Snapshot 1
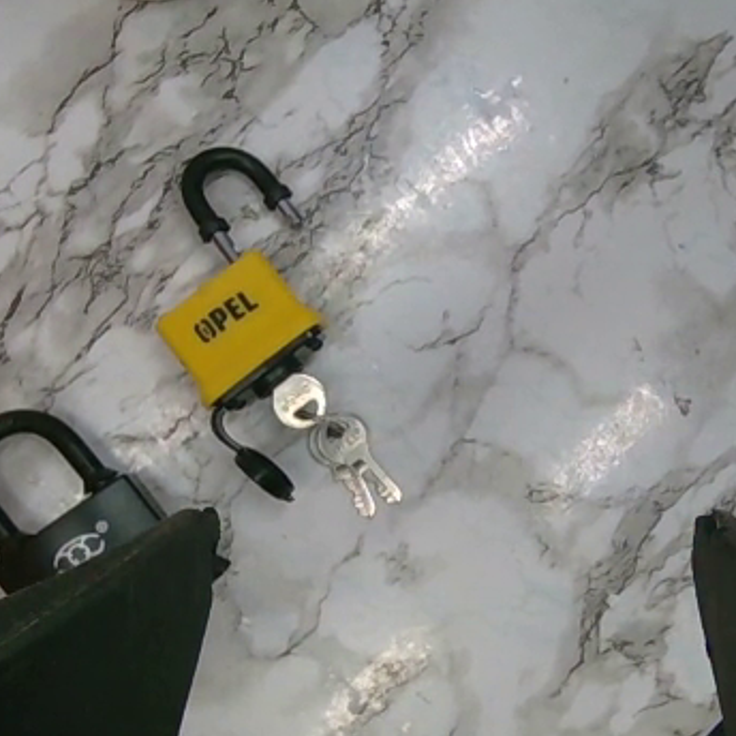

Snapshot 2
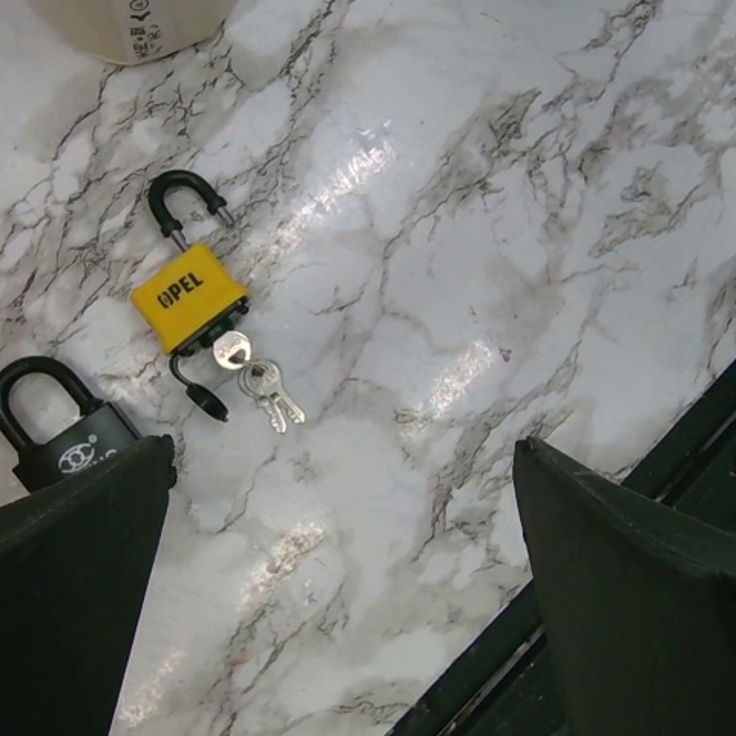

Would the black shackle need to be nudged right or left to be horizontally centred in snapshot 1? right
